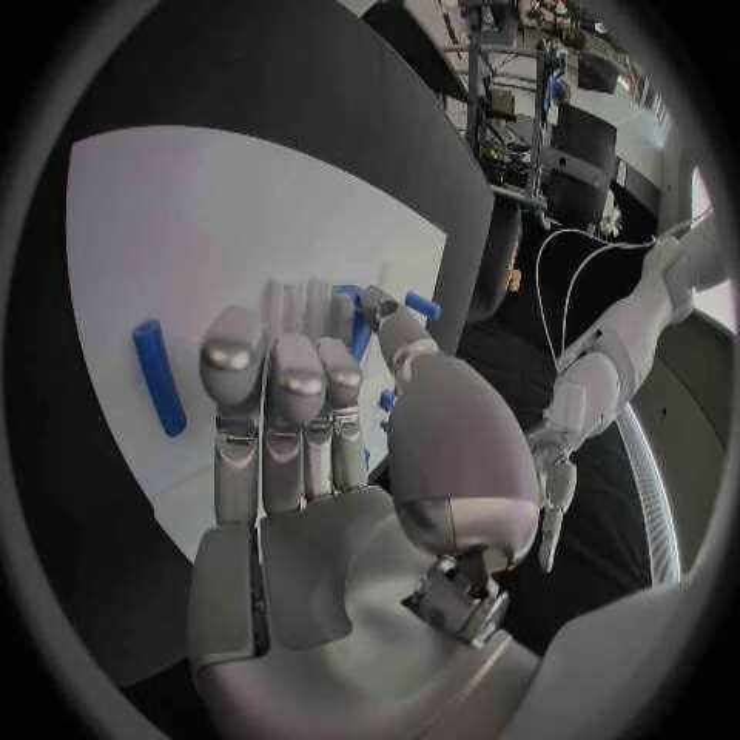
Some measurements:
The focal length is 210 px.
Prompt: Distance from camera: which is greater, point (x=258, y=299) or the board @ (x=233, y=216)?
Response: Point (x=258, y=299).

Prompt: Which of these is closer to the viewer: point (x=474, y=309) or point (x=393, y=173)?
Response: Point (x=393, y=173).

Prompt: Find the distance between point (x=322, y=265) and the camera.
Response: 5.6 inches.

